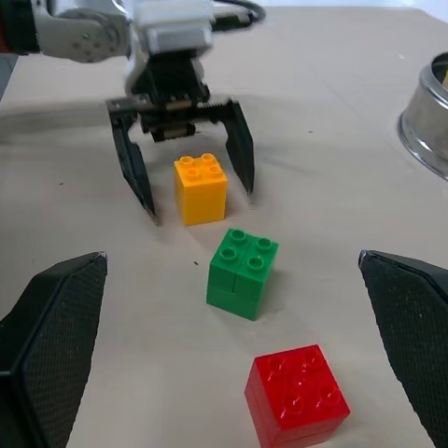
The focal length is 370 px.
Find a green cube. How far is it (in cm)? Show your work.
Location: (241, 273)
Edge pixels: (227, 311), (250, 234)
Size in the image = √((250 - 227)² + (311 - 234)²) = 80 px
Real size ≈ 4.6 cm
Distance from the camera = focal length · real size / size in the image = 370 · 4.6 / 80 = 21.3 cm
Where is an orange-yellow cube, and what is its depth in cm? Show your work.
Location: (201, 189)
Edge pixels: (197, 157), (206, 222)
Size in the image = √((206 - 197)² + (222 - 157)²) = 66 px
Real size ≈ 4.7 cm
Distance from the camera = focal length · real size / size in the image = 370 · 4.7 / 66 = 26.3 cm
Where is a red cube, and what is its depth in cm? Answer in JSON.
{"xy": [297, 393], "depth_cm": 15.2}
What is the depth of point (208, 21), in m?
0.214
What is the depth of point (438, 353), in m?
0.070
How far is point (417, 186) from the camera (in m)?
0.317
